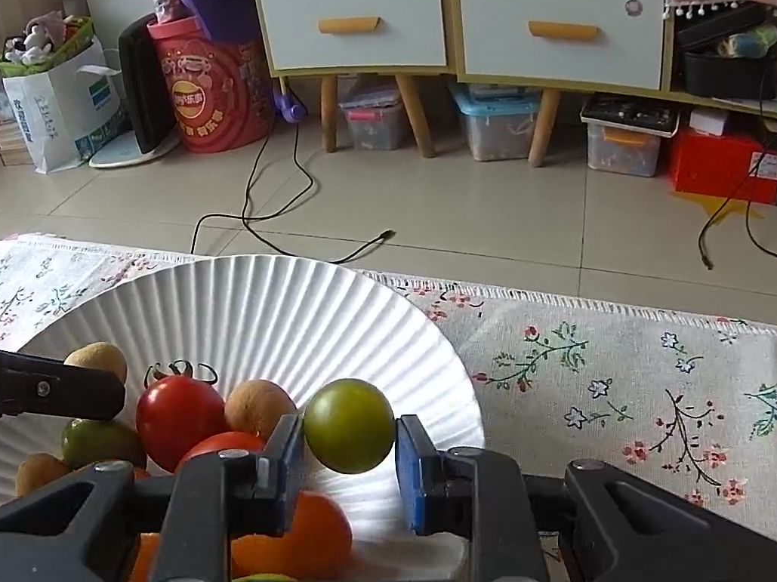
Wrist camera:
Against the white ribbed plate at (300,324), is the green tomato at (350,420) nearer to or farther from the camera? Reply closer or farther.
closer
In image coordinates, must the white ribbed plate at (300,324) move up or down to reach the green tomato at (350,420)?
down
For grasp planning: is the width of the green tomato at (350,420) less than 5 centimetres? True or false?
true
